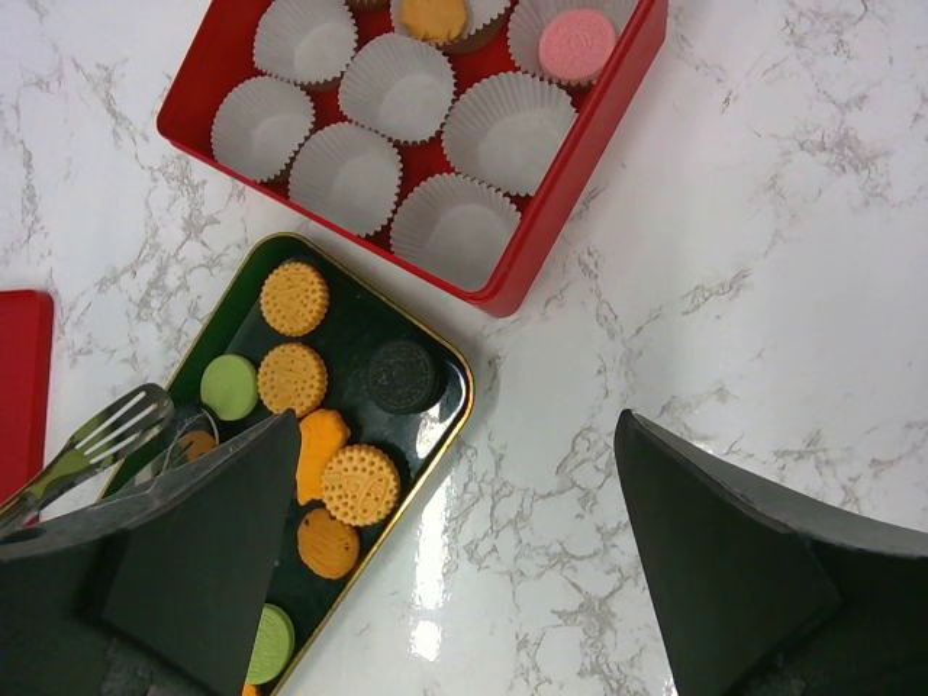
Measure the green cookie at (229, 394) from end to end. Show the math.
Real size ≈ 4.3 cm
Endpoints: (229, 354), (229, 419)
Size in pixels = 419 − 354 = 65 px
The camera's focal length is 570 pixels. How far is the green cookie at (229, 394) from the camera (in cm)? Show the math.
Distance = focal length × real size ÷ size in pixels = 570 × 4.3 ÷ 65 = 37.7 cm
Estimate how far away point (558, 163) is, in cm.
27.7
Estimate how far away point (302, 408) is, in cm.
35.5
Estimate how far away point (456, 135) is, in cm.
32.9
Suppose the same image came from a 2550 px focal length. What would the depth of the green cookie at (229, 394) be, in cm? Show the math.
Distance = focal length × real size ÷ size in pixels = 2550 × 4.3 ÷ 65 = 168.7 cm
